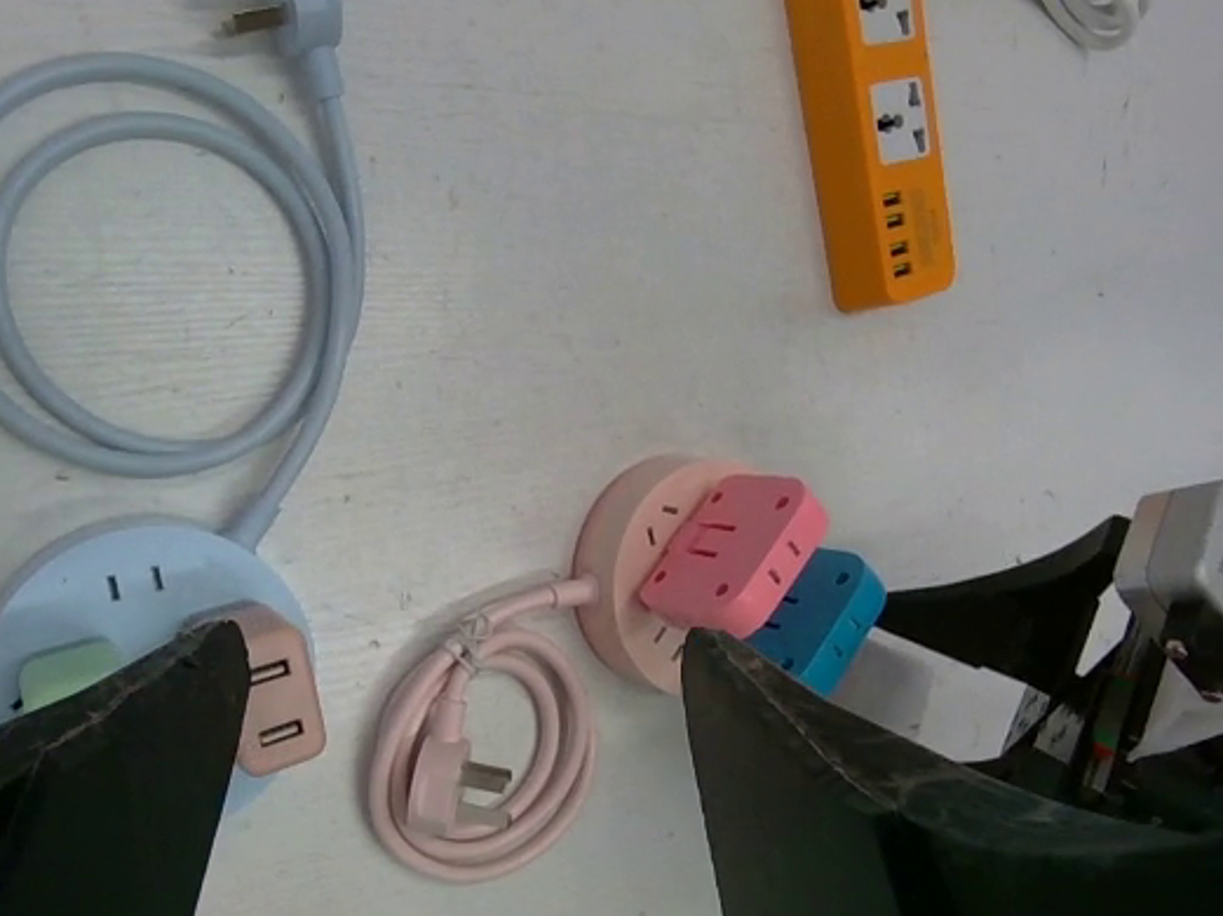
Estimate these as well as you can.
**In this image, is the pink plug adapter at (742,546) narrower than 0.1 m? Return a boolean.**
True

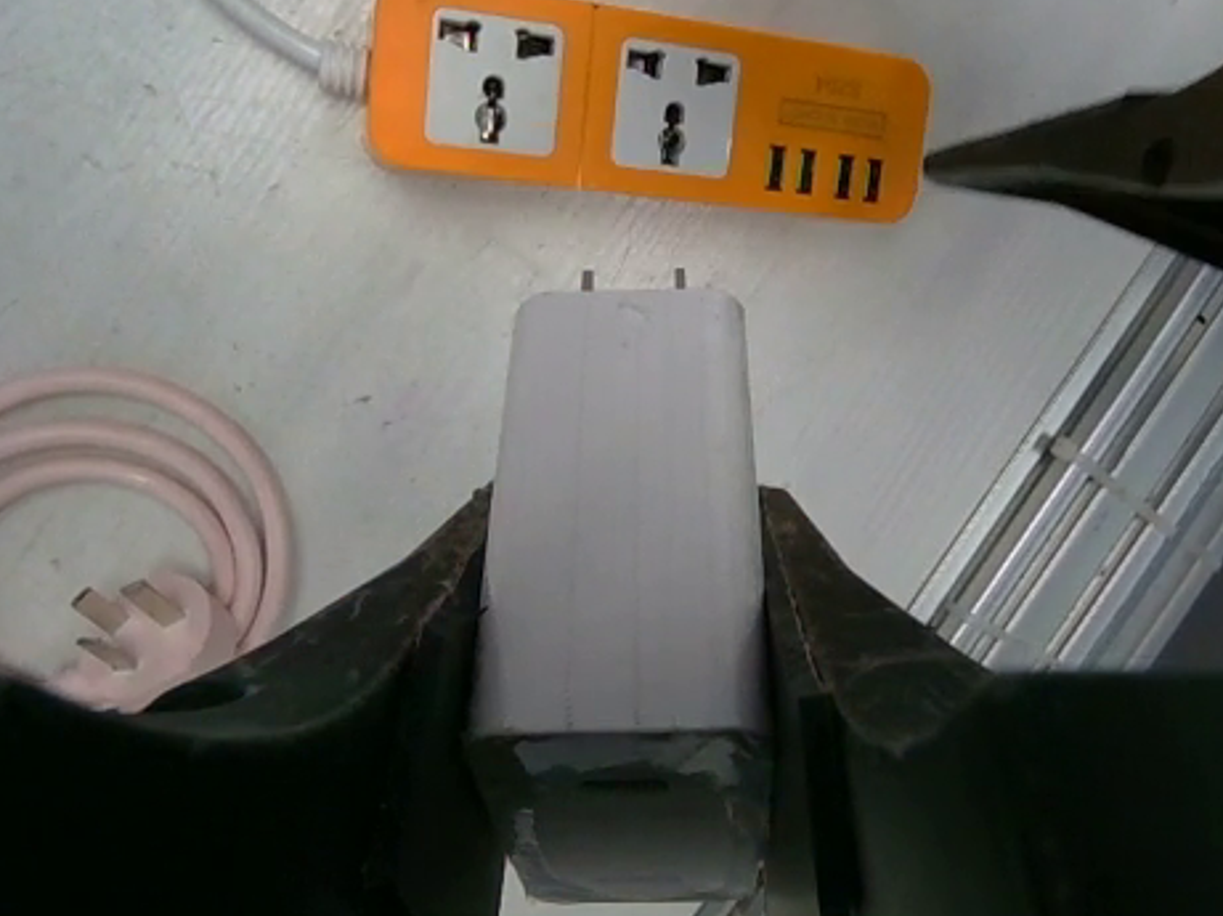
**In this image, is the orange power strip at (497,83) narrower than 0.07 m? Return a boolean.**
True

